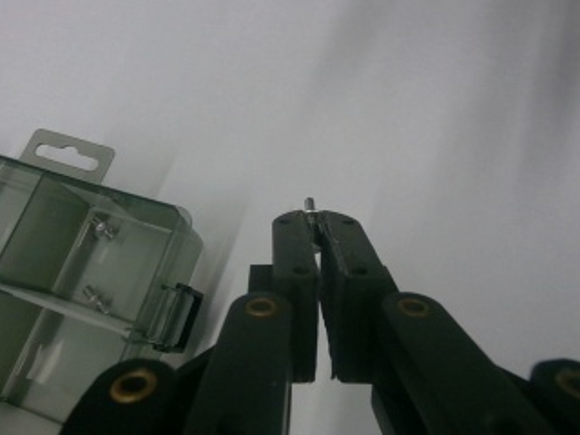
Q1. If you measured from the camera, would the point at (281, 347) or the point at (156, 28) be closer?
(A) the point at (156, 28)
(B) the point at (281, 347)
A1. B

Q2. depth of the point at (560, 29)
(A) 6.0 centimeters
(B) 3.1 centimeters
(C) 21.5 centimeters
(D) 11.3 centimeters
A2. C

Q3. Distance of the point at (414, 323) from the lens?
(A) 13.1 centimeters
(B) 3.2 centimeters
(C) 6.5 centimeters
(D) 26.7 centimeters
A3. C

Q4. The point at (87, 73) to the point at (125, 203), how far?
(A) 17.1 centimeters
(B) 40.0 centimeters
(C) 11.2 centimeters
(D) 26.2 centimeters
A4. C

